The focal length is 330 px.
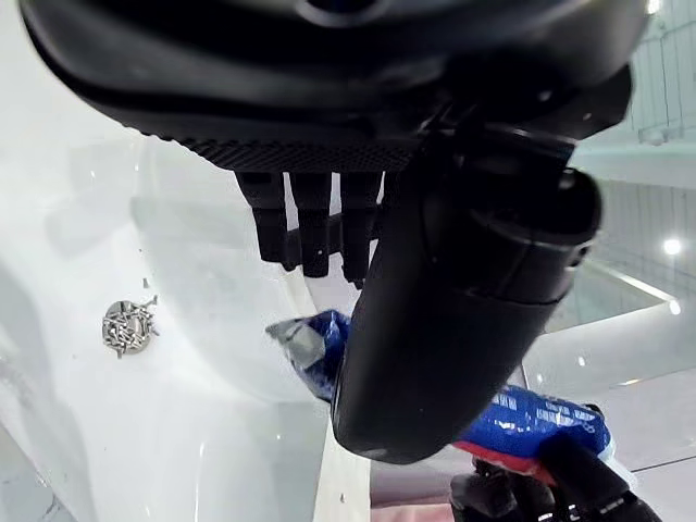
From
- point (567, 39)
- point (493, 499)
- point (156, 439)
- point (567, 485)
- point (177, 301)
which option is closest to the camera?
point (567, 39)

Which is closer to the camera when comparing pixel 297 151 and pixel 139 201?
pixel 297 151

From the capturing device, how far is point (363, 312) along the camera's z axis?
0.070 m

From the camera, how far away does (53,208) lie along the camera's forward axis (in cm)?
29.7

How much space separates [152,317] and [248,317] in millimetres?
109

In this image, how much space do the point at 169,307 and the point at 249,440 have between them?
195 mm

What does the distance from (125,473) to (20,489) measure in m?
0.211

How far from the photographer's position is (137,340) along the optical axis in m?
0.363

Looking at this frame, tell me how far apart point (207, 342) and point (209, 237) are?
0.449 feet

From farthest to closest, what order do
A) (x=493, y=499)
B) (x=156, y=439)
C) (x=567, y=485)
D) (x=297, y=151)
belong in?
(x=156, y=439)
(x=493, y=499)
(x=567, y=485)
(x=297, y=151)

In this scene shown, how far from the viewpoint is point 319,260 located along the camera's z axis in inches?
6.03

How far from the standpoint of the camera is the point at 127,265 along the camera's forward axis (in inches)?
14.89

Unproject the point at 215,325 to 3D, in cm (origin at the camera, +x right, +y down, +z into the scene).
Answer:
(-19.8, 6.3, 43.6)

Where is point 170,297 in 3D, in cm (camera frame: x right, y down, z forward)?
(-24.7, 2.4, 41.6)

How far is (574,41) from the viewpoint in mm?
38

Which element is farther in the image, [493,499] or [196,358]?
[196,358]

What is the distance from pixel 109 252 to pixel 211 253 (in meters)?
0.104

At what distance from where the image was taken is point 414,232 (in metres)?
0.053

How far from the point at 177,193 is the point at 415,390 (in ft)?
1.422

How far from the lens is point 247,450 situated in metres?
0.393

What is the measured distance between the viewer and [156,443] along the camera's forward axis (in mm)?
336

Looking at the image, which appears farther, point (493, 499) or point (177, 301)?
point (177, 301)

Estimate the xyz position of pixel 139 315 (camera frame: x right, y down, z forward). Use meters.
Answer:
(-0.258, 0.042, 0.376)
